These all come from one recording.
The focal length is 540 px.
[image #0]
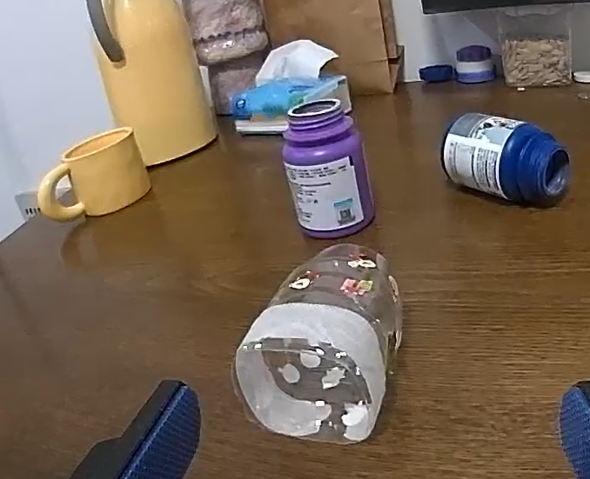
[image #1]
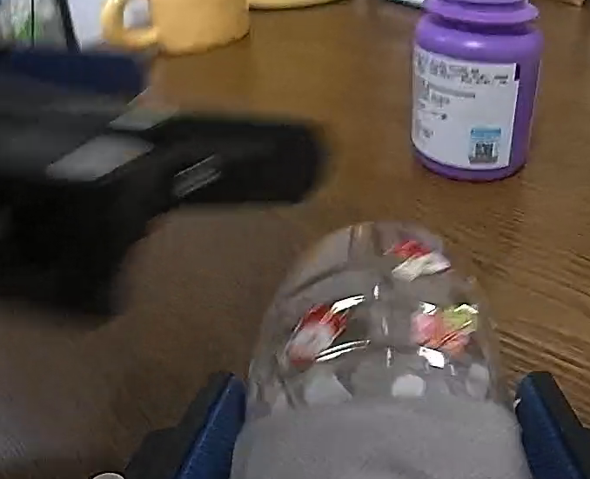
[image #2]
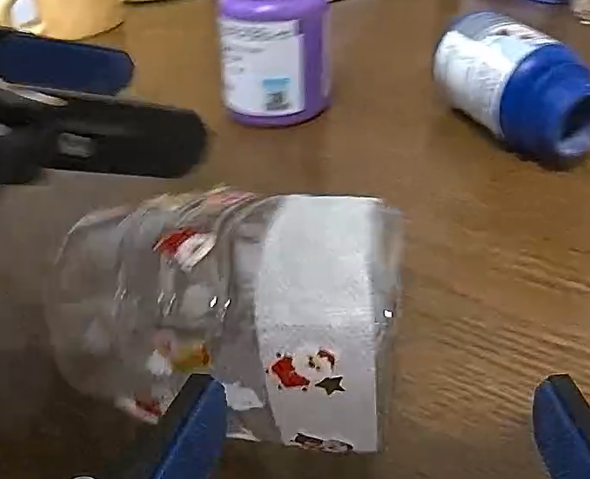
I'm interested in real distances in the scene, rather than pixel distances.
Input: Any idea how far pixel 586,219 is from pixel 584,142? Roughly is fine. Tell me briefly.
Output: approx 48 millimeters
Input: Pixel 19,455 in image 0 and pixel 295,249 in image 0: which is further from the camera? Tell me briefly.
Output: Farther: pixel 295,249 in image 0
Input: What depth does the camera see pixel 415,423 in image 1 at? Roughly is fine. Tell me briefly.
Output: I'd estimate 89 millimeters.
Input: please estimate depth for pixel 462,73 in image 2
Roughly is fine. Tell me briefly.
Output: Roughly 273 millimeters from the viewpoint.
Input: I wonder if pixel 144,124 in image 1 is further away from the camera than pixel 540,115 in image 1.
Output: no
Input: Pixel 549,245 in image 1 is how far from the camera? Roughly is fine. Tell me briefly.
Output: That's 212 millimeters.
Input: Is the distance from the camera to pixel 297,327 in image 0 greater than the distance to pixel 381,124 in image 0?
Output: no
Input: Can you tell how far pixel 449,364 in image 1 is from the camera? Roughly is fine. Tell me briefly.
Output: Roughly 99 millimeters from the viewpoint.
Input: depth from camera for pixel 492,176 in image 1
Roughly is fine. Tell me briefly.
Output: Depth: 249 millimeters.
